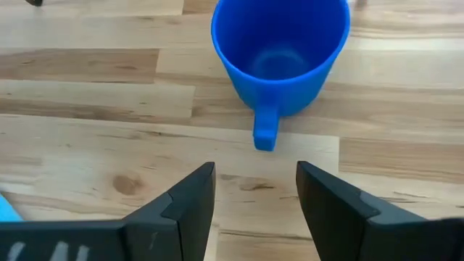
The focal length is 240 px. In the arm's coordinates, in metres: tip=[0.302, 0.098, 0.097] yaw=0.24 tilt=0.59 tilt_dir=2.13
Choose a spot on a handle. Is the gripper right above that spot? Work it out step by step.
Handle: pixel (266, 129)
Going straight down, the gripper lands at: (273, 175)
Error right in the image ≈ 0.001 m
Error up in the image ≈ 0.028 m
Image right, in the arm's axes = (cos(yaw), sin(yaw)) = (cos(0.24), sin(0.24)) = (0.971, 0.238)
Image up, in the arm's axes = (-sin(yaw), cos(yaw)) = (-0.238, 0.971)
Move = error right * image right + error up * image up = 0.001 * (0.971, 0.238) + 0.028 * (-0.238, 0.971) = (-0.006, 0.027) m
New position = tip + move = (0.302, 0.098) + (-0.006, 0.027) = (0.296, 0.125) m
Length of the move = sqrt((-0.006)^2 + 0.027^2) = 0.028 m
Lined up (within 0.02 m)? 0.028 >= 0.02, so no
